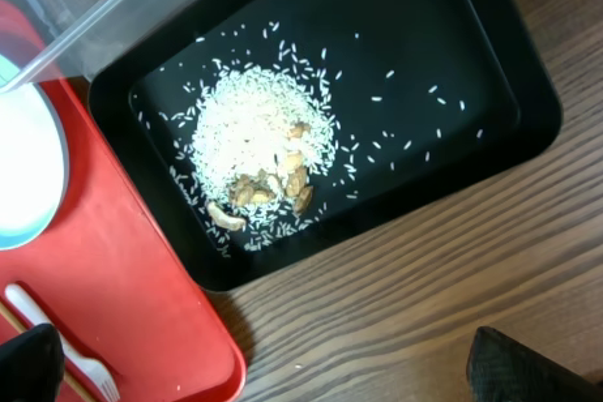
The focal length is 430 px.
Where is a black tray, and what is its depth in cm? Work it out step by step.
Pixel: (427, 7)
Endpoints: (128, 174), (513, 5)
Size in the image = √((513 − 128)² + (174 − 5)²) = 420 px
True size ≈ 27.7 cm
Depth = focal length × true size / size in the image = 430 × 27.7 / 420 = 28.4 cm
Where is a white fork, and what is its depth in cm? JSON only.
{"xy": [93, 368], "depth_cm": 42.2}
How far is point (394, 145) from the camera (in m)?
0.30
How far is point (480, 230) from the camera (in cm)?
30.5
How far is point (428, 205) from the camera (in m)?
0.31
